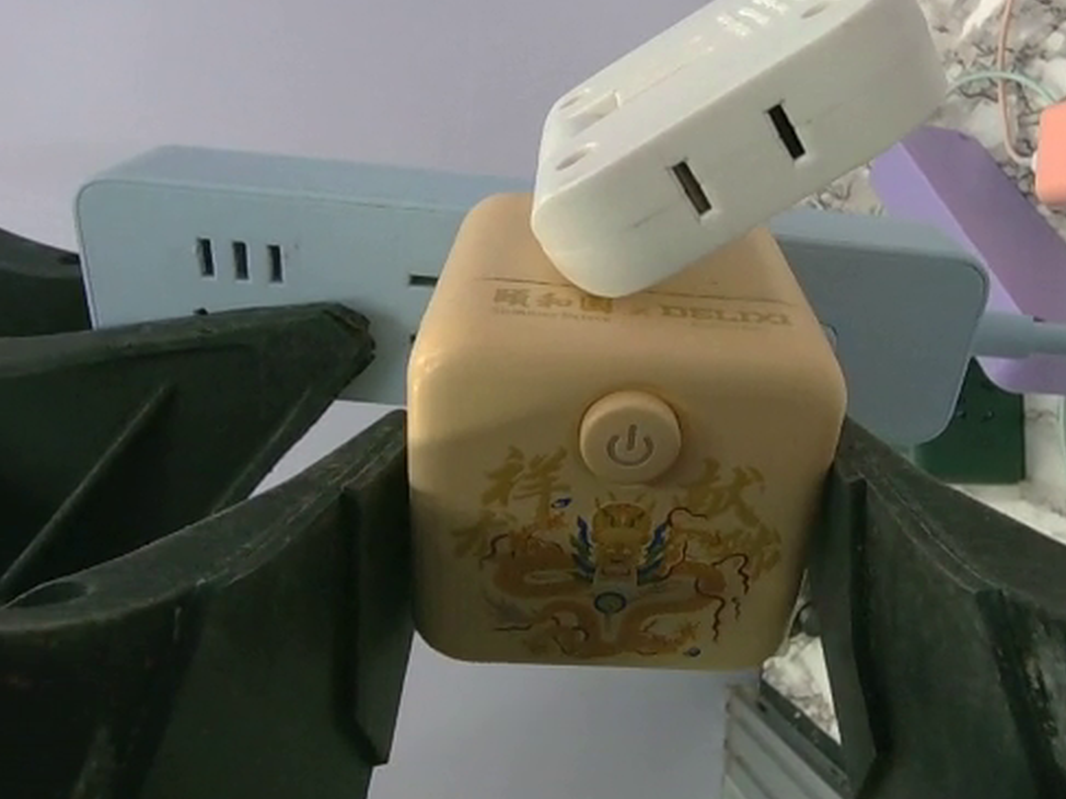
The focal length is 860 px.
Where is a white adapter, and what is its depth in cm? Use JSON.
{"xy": [782, 86], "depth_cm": 9.7}
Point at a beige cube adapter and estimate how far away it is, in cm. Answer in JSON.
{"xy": [620, 458], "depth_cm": 10.6}
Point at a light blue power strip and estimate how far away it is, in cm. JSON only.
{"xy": [189, 228], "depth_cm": 15.5}
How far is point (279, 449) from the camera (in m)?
0.17
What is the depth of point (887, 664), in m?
0.10
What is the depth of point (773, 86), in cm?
9.7
